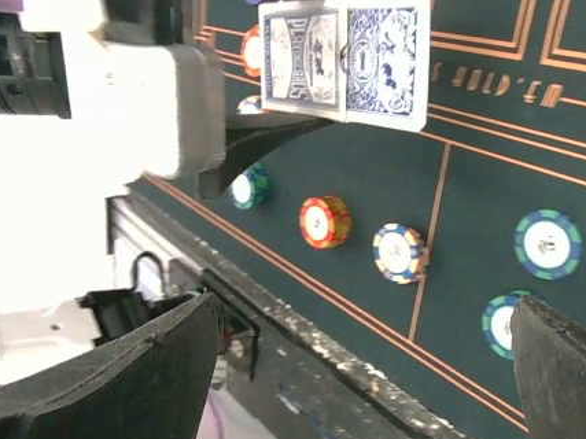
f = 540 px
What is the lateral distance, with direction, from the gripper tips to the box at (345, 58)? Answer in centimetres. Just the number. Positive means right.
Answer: -1.1
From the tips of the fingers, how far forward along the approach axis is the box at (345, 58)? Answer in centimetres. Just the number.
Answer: 17.6
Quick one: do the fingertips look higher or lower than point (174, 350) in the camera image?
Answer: higher
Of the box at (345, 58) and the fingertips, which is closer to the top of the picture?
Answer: the box at (345, 58)
